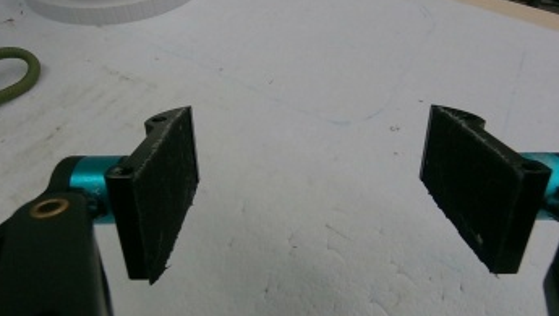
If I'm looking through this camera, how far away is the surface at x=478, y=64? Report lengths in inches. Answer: roughly 10.0in
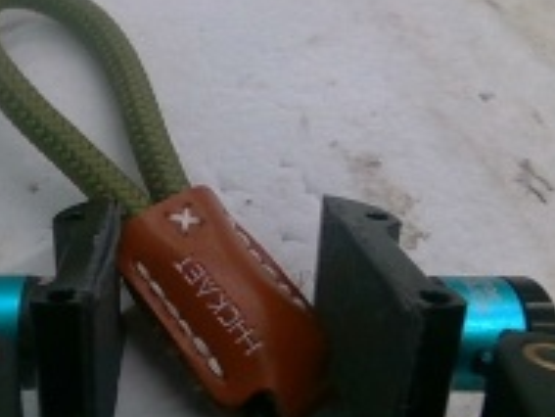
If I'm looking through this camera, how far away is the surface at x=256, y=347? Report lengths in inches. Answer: roughly 3.8in
